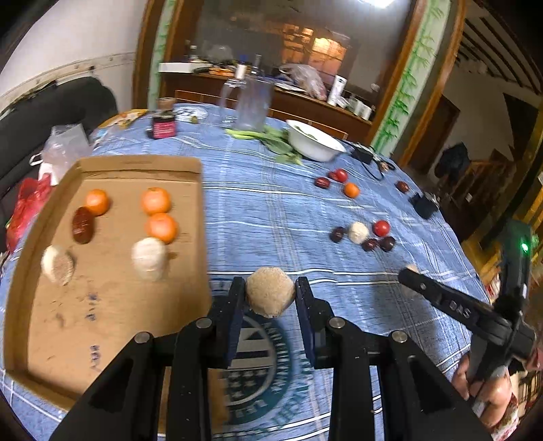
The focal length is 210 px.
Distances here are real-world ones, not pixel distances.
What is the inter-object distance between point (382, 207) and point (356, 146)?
0.906 ft

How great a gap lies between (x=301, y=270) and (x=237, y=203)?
127mm

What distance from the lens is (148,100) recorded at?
1095mm

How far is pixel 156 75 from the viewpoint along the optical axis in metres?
0.967

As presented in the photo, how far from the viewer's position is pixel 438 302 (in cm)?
12.4

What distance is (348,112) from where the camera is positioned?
0.865m

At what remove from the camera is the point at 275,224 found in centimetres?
27.5

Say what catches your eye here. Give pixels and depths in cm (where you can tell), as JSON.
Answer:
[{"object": "dark red date", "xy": [82, 224]}, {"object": "round beige fruit", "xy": [269, 296], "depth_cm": 10.8}, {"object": "cardboard tray", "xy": [101, 305], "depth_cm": 13.1}]

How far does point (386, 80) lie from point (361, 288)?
3.608ft

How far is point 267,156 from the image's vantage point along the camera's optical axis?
405 millimetres

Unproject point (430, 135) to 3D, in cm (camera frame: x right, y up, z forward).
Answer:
(344.5, 200.6, 315.8)

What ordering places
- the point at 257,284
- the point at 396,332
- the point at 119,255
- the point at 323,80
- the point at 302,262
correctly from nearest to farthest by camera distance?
the point at 396,332 < the point at 257,284 < the point at 119,255 < the point at 302,262 < the point at 323,80

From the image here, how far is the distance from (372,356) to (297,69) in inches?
45.68

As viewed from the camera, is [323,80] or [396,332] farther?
[323,80]

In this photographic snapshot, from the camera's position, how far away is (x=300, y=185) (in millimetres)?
362

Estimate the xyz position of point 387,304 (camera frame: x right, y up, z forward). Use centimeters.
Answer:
(14.9, -9.7, 22.4)

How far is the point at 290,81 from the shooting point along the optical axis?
930mm

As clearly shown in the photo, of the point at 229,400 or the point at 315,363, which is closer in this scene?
the point at 315,363
